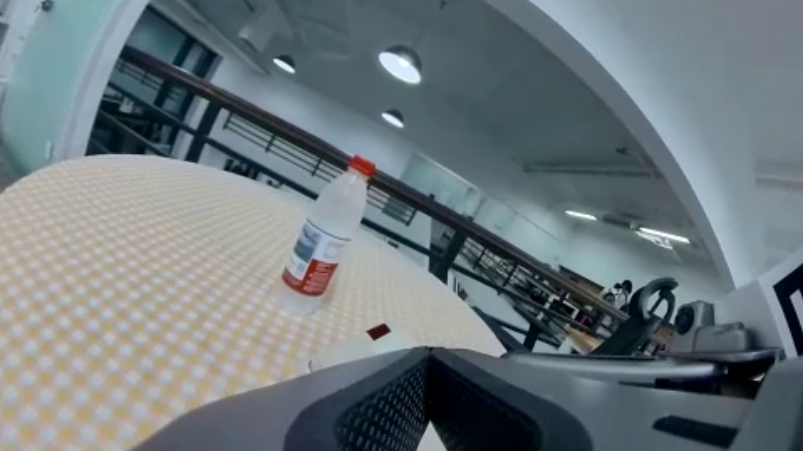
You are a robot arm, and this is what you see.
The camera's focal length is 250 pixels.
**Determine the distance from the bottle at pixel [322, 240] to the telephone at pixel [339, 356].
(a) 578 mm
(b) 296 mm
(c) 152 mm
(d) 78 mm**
c

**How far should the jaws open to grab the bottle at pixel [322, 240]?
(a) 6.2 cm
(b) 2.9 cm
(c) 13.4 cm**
a

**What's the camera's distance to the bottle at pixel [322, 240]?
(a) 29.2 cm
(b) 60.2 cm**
a

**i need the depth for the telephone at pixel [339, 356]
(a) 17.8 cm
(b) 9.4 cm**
a

